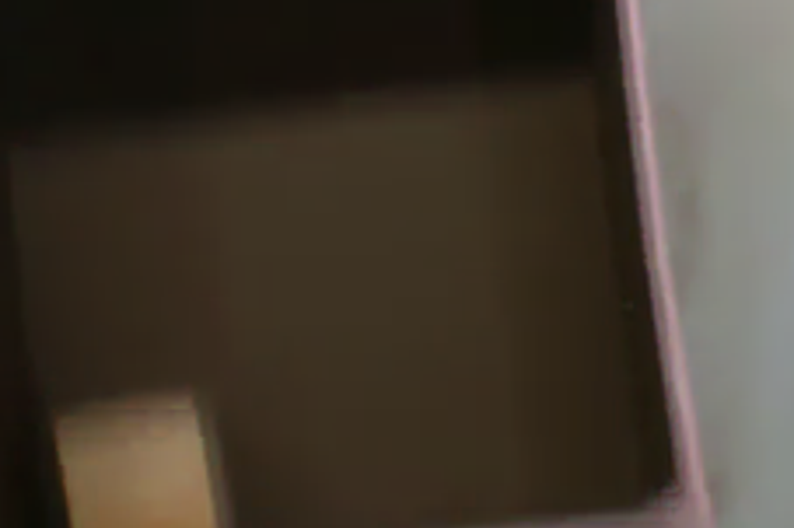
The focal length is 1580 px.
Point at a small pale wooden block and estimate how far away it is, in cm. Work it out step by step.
Pixel: (134, 442)
Opposite edges: (62, 496), (215, 477)
Size in the image = √((215 − 62)² + (496 − 477)²) = 154 px
Actual size ≈ 3.3 cm
Distance from the camera = focal length × actual size ÷ size in the image = 1580 × 3.3 ÷ 154 = 33.9 cm
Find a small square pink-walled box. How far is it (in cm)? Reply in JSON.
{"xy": [288, 173], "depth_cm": 37.0}
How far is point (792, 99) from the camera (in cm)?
37.5
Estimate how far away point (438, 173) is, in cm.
37.1
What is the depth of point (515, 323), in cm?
36.9
